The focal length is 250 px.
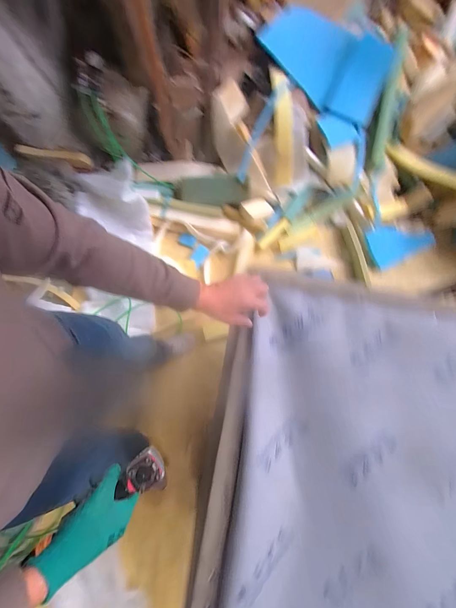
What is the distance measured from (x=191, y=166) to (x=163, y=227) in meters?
0.375

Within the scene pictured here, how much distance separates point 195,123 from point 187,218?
0.505 m

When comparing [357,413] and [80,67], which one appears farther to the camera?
[80,67]

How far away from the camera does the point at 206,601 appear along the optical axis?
0.489m

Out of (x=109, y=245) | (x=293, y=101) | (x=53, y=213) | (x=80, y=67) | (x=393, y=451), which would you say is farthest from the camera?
(x=293, y=101)

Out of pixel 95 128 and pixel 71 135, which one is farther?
pixel 71 135

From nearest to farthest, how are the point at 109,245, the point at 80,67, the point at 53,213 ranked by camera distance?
the point at 53,213 → the point at 109,245 → the point at 80,67

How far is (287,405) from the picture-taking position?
0.646 m

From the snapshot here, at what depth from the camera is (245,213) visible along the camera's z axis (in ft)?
4.598

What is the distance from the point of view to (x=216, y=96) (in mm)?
1249

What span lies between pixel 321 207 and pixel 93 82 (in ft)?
4.030

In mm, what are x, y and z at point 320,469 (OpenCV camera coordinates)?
(211, 378, 566)

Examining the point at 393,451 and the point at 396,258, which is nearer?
the point at 393,451

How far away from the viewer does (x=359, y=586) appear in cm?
51.9

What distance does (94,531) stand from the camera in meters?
0.363

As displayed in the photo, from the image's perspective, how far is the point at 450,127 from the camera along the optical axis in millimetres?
1221

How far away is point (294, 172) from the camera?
1403 millimetres

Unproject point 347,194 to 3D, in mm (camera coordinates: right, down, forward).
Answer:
(642, -592, 1335)

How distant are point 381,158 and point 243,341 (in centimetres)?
129.5

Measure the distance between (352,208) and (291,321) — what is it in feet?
3.576

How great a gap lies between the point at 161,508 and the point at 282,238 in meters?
1.518

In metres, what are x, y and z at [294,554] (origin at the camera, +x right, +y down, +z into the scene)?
(0.138, 0.521, 0.516)

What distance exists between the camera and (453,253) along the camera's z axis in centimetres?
123.7
